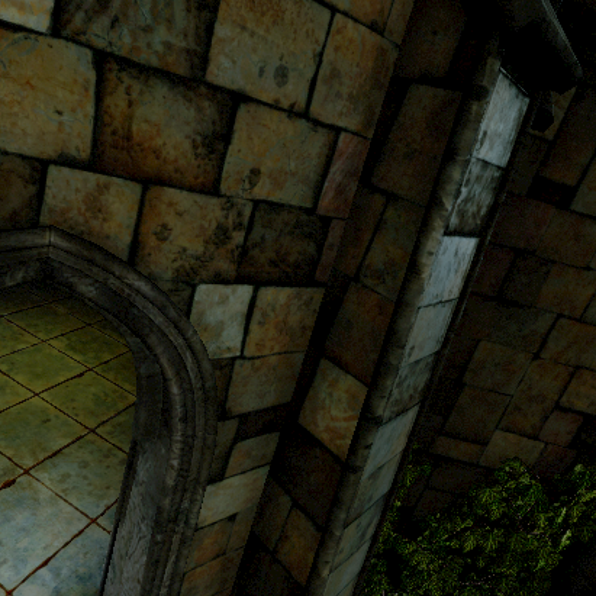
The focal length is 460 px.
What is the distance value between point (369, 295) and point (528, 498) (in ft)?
11.3

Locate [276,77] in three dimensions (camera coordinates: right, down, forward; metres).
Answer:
(-0.11, -0.96, 2.12)

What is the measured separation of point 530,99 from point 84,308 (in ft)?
29.3

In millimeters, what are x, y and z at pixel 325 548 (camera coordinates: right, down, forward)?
(166, 1615, 2906)

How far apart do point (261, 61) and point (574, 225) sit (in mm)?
3483

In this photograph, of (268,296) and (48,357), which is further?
(48,357)

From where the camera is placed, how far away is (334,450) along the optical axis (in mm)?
2930

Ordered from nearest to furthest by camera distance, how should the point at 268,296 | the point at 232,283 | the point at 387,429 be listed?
the point at 232,283 → the point at 268,296 → the point at 387,429

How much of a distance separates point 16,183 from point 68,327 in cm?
777

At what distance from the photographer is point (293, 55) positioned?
2.14 m

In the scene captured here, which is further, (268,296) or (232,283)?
(268,296)

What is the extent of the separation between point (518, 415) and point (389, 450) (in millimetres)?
2364

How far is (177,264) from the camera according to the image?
2144mm

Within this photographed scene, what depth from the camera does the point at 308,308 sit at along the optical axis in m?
2.89

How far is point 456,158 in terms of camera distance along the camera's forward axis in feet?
7.63

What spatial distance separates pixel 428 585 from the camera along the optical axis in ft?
16.7

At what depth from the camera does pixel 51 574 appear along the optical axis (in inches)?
169

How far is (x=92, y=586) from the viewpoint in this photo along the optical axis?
4343 millimetres

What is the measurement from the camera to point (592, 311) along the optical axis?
4667mm

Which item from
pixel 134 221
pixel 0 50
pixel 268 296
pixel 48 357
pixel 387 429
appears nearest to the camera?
pixel 0 50

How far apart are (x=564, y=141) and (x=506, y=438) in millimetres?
2842

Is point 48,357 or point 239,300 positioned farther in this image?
point 48,357

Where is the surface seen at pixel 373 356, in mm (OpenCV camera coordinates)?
(418, 346, 2725)
